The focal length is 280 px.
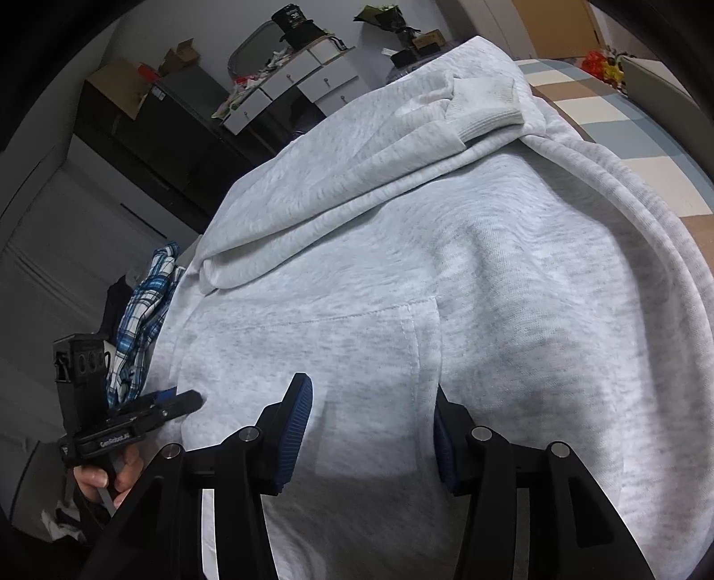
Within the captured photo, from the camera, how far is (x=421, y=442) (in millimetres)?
102

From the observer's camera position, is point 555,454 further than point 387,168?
No

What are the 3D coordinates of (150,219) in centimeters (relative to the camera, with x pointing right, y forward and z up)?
(-248.8, 233.5, 104.1)

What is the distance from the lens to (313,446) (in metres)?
0.125

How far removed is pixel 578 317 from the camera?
85 mm

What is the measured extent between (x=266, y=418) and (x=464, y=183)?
180 mm

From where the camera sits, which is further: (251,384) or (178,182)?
(178,182)

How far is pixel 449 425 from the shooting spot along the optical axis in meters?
0.084

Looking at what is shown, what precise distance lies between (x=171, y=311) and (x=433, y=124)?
15.44 inches

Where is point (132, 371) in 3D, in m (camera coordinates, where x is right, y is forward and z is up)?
(-0.348, 0.293, -0.092)

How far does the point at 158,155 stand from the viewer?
1548mm

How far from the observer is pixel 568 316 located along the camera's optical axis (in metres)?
0.086

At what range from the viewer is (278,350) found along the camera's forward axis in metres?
0.177

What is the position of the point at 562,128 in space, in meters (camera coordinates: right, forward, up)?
(0.129, 0.116, 0.119)

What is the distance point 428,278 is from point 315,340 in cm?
7.5

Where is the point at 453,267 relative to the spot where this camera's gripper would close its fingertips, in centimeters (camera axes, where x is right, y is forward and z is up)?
(4.2, 0.1, 5.7)

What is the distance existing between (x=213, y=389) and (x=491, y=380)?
0.197 metres

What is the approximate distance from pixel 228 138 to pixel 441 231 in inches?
81.01

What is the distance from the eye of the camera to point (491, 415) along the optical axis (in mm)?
92

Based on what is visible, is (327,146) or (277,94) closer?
(327,146)

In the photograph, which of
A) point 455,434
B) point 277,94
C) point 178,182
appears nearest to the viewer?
point 455,434

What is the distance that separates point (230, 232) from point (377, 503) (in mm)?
310

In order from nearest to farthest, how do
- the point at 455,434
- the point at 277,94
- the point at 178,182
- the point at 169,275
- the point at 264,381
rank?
1. the point at 455,434
2. the point at 264,381
3. the point at 169,275
4. the point at 277,94
5. the point at 178,182

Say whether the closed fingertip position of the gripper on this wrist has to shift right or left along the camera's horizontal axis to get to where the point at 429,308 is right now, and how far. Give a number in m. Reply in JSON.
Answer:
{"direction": "right", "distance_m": 0.029}

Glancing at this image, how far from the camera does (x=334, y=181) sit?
224 millimetres

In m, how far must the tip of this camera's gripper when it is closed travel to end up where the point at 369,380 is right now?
0.003

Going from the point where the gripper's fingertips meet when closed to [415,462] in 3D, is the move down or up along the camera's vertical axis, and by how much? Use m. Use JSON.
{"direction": "down", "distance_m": 0.026}
